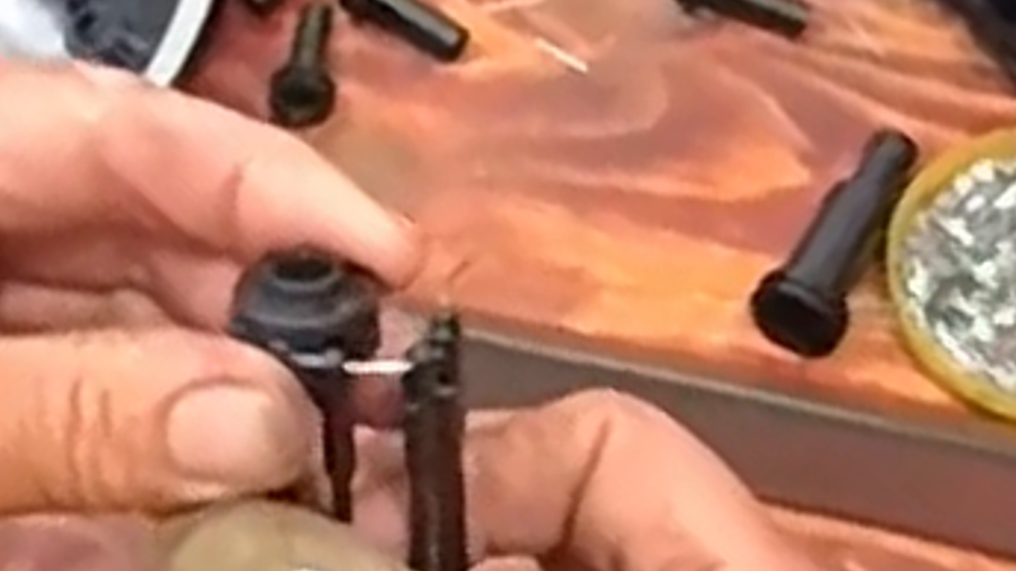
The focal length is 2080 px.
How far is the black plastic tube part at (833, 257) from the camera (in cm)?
53.1
